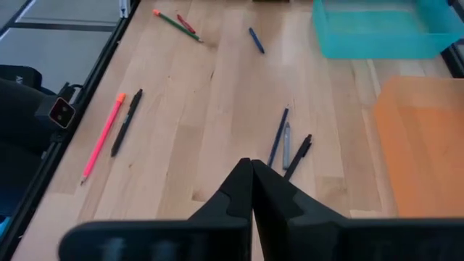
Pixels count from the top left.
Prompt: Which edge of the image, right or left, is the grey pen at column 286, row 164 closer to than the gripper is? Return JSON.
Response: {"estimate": "right"}

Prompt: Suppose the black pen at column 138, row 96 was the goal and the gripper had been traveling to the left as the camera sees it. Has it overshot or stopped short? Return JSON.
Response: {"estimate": "stopped short"}

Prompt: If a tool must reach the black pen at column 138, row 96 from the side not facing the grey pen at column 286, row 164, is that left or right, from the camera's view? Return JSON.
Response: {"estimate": "left"}

